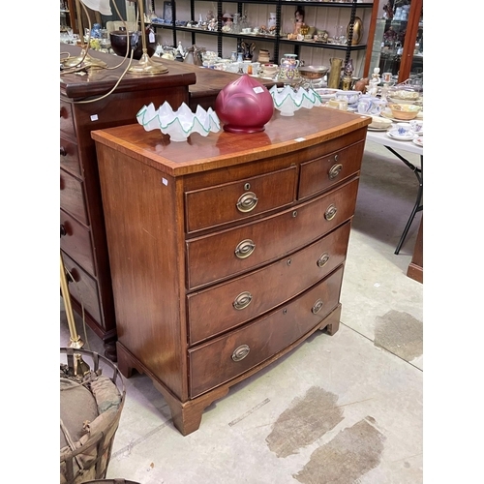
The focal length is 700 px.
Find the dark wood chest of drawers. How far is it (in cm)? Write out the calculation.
Pixel: (226, 247)
Opposite edges: (150, 375), (321, 107)
Apparent size = √((321 - 150)² + (375 - 107)²) = 318 px
True size ≈ 130.5 cm
Distance = focal length · true size / apparent size = 700 · 130.5 / 318 = 287.3 cm
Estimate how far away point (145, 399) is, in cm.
322.1
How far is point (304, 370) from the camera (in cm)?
342.4
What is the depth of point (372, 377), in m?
3.404
